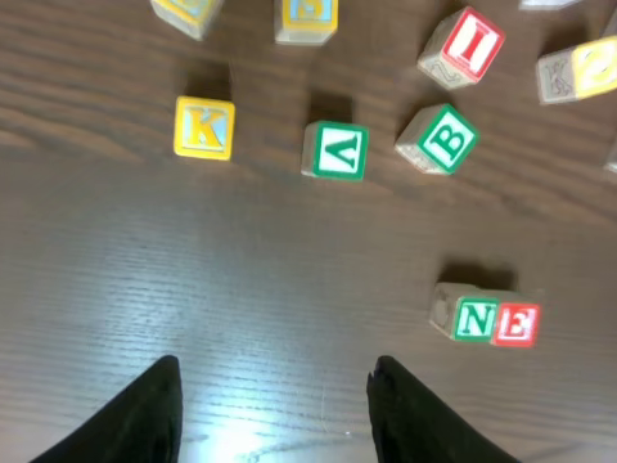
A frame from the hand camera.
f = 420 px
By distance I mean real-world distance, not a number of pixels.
A straight line from the spot at (223,422) to the spot at (370,107) would be 23 cm long.
From the spot at (613,111) to the spot at (422,362) it is 22 cm.
Between the spot at (613,111) and the spot at (181,234), the one closer to the camera is the spot at (181,234).
Between the spot at (531,284) and the spot at (370,107), the lens is nearest to the spot at (370,107).
Going straight from the spot at (411,156) to the spot at (181,234) covers 15 cm.
The distance from the camera to the spot at (422,362) is 31 cm.
Judging by eye, the spot at (223,422) is 29 cm from the camera.
